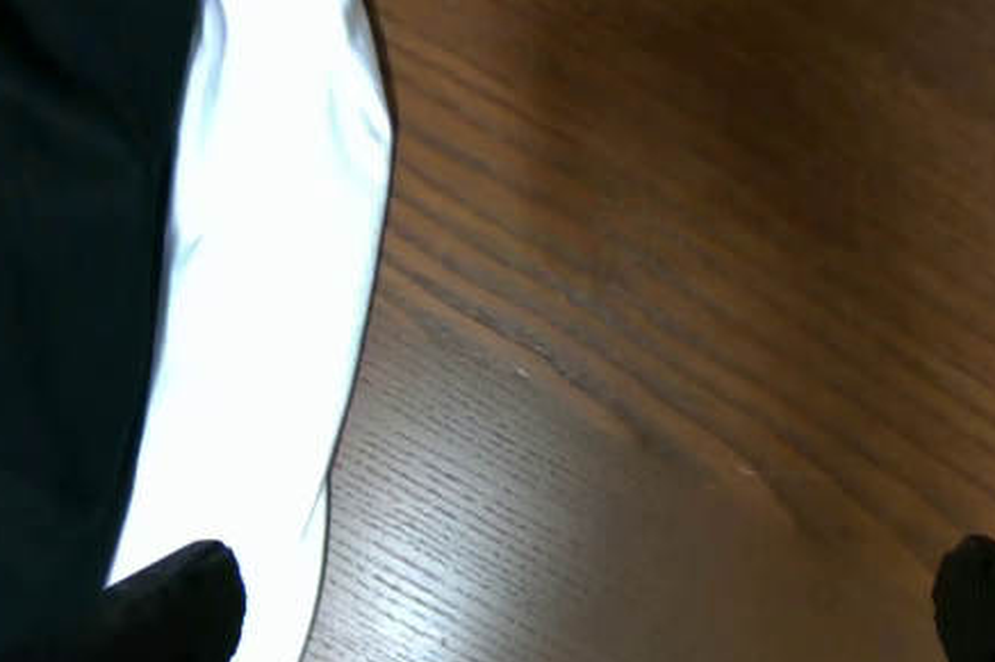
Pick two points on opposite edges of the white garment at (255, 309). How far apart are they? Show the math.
Real size ≈ 5.9 cm
Endpoints: (165, 296), (364, 326)
Size in the image = √((364 - 165)² + (326 - 296)²) = 201 px
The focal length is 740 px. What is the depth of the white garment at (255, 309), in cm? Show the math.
Distance = focal length · real size / size in the image = 740 · 5.9 / 201 = 21.7 cm
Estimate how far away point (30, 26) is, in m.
0.201
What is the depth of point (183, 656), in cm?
8.2
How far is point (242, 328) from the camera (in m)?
0.224
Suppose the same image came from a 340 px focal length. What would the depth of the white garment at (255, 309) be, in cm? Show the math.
Distance = focal length · real size / size in the image = 340 · 5.9 / 201 = 10.0 cm
